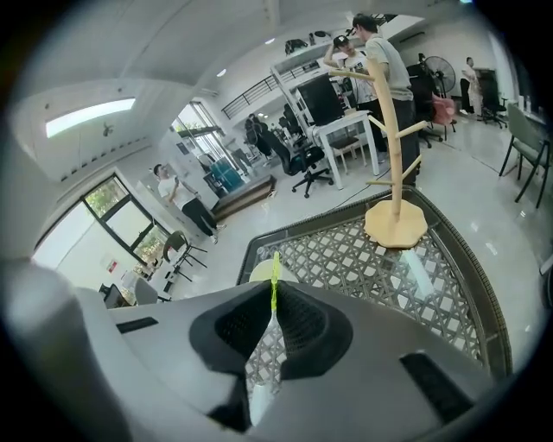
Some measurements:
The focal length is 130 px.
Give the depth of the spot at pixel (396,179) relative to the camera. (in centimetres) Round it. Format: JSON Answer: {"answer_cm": 20}
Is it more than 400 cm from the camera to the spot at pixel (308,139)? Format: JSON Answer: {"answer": false}
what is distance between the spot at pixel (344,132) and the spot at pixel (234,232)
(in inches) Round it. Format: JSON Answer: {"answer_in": 99}
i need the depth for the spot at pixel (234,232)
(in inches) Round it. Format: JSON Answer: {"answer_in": 87}
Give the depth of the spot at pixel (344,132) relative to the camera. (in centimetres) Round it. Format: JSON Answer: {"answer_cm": 178}
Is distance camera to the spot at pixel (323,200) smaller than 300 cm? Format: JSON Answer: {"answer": true}
